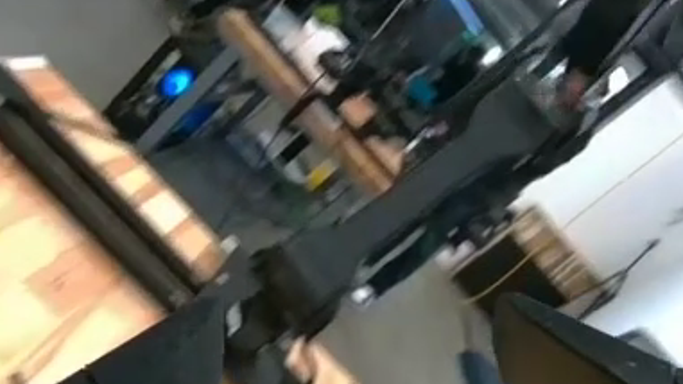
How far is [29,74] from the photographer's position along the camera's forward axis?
665 millimetres

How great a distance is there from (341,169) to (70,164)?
124.1 centimetres

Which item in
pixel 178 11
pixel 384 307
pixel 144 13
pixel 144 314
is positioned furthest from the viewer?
pixel 178 11

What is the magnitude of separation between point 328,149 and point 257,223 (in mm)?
862

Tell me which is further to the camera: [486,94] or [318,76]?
[318,76]

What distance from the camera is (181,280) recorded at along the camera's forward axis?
1.993 feet

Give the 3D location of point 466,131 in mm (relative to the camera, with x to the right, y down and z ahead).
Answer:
(118, -56, 559)

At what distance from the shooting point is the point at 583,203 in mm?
4676

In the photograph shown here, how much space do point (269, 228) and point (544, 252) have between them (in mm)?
3126

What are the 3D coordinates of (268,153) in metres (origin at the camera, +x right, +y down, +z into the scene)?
(-0.396, -0.203, 3.112)

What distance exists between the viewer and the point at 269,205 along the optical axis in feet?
9.175

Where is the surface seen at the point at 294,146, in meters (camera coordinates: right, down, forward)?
(-0.257, -0.245, 3.176)

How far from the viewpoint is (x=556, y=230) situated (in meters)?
4.857

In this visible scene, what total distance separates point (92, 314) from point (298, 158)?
9.330 feet

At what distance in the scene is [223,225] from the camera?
7.547 ft

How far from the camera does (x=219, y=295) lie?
0.608 meters

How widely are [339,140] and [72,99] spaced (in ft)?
3.761

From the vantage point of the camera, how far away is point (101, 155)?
669 millimetres

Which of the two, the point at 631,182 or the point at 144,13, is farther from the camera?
the point at 631,182

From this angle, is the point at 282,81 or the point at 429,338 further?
the point at 429,338

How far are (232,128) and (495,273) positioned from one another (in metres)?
3.050

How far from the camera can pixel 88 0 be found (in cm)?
330.7

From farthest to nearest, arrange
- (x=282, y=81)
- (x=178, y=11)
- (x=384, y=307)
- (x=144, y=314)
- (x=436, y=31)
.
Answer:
1. (x=178, y=11)
2. (x=384, y=307)
3. (x=436, y=31)
4. (x=282, y=81)
5. (x=144, y=314)
